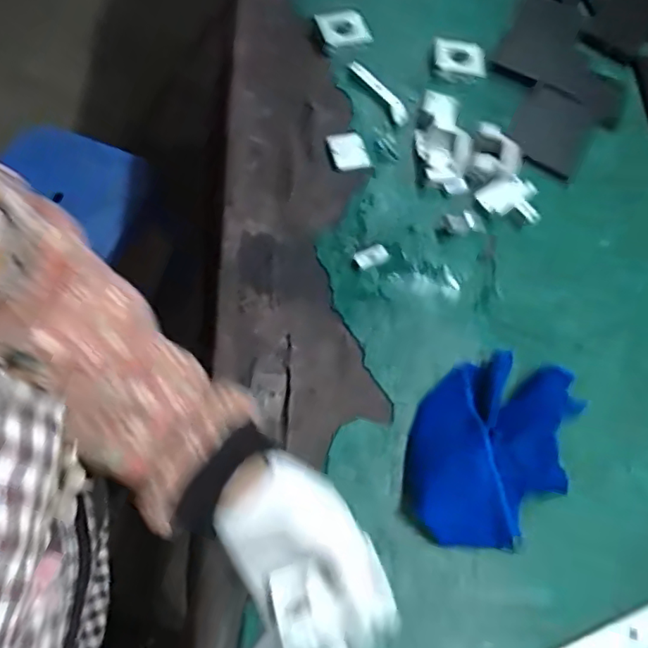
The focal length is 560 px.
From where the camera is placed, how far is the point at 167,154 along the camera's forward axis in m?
1.625

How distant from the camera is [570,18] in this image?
2.600 ft

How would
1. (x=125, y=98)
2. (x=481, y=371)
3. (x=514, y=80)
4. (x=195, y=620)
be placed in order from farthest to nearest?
(x=125, y=98), (x=514, y=80), (x=481, y=371), (x=195, y=620)

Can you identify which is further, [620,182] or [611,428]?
[620,182]

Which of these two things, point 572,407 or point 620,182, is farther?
point 620,182

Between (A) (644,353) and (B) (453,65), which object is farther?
(B) (453,65)

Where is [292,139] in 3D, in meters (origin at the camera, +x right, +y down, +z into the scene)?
(-0.038, -0.223, 0.655)

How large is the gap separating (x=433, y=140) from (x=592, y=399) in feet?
1.079

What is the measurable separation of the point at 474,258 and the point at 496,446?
20.7 centimetres

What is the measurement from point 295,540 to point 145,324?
165 millimetres

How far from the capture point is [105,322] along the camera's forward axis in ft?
1.066

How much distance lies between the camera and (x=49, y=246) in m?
0.305

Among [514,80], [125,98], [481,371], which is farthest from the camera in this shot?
[125,98]

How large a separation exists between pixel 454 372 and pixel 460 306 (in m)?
0.083

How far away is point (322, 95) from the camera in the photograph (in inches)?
26.60

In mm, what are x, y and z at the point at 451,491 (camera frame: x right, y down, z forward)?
(109, 144, 514)

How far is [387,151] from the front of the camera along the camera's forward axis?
66.9cm

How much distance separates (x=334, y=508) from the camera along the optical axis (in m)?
0.377

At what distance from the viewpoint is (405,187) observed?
65.0cm

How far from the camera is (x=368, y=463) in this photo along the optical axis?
20.92 inches

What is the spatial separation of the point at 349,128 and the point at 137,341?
0.444 meters

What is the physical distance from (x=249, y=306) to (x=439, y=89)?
37.0 centimetres

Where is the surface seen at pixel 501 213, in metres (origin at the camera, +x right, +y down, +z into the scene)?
(0.198, -0.126, 0.636)
